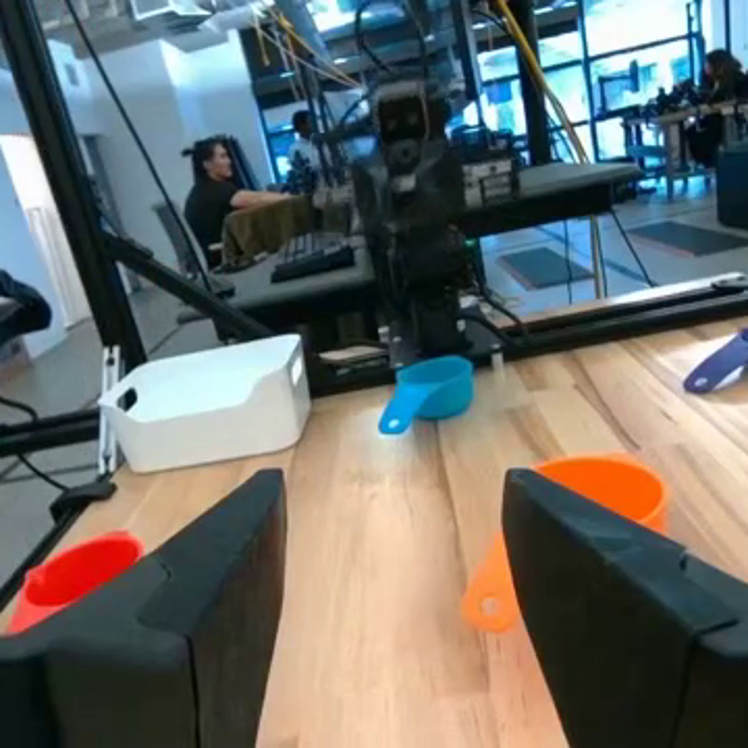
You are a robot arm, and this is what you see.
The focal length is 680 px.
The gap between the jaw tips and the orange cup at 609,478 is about 31.7 cm.
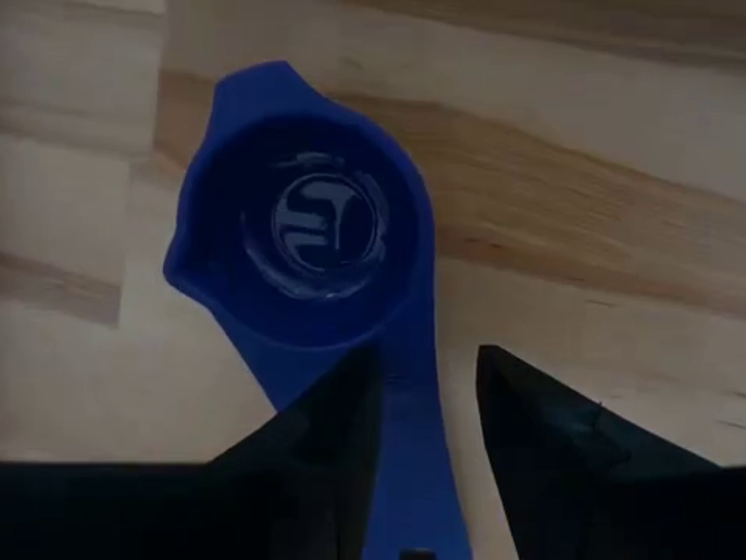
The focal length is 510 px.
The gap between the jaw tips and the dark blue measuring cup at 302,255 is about 4.3 cm.
